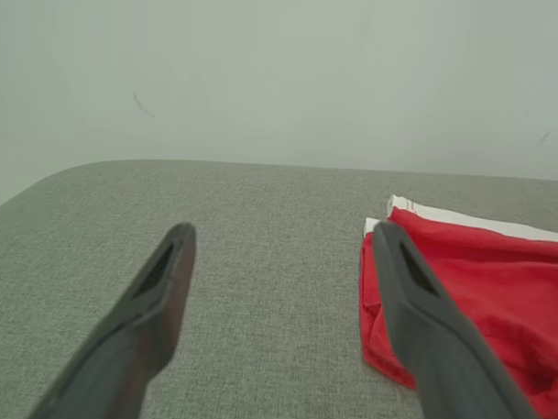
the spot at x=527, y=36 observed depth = 53.6 centimeters
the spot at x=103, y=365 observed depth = 7.0 centimeters
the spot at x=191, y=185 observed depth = 42.0 centimeters
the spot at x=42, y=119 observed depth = 64.1 centimeters
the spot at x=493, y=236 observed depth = 27.8 centimeters
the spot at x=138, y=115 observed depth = 62.5 centimeters
